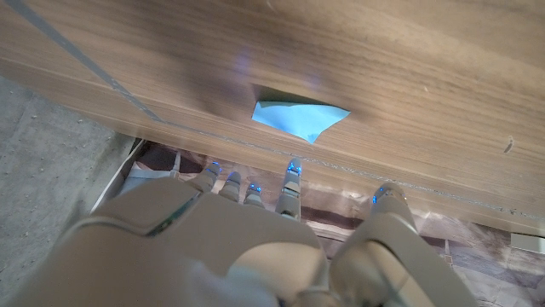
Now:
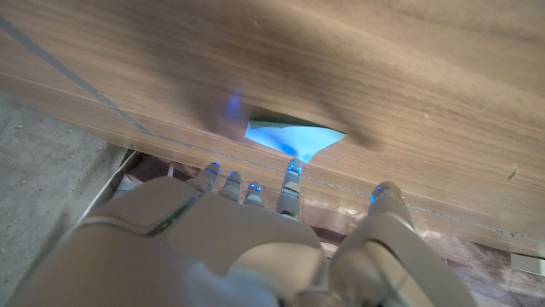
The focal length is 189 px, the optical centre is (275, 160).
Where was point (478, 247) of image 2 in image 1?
[479, 228]
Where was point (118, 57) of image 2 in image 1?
[135, 42]
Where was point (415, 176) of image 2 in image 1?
[416, 152]
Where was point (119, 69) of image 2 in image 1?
[135, 54]
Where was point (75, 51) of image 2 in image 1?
[94, 37]
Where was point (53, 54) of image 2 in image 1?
[72, 41]
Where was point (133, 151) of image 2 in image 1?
[140, 140]
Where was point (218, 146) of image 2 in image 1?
[225, 130]
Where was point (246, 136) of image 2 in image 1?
[254, 117]
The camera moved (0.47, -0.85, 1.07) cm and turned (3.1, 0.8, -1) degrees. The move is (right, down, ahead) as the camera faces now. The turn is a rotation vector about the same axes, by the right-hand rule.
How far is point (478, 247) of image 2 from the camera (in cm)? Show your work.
Match in image 1: (479, 228)
Lens distortion: small, but non-square pixels can throw off triangulation
Depth by eye ≈ 64.4 cm
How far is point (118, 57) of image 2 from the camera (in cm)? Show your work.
Match in image 1: (135, 42)
Lens distortion: small, but non-square pixels can throw off triangulation
Depth by eye ≈ 12.4 cm
